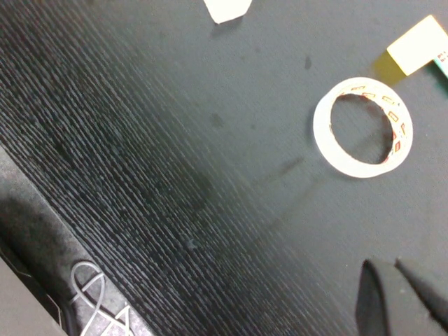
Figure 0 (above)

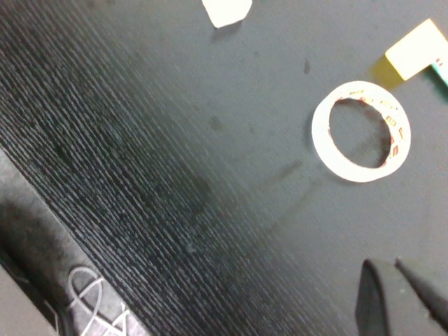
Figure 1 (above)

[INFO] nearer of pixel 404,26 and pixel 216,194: Pixel 216,194.
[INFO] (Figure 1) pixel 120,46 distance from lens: 38.3 cm.
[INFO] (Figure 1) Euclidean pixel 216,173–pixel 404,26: 27.6 cm.
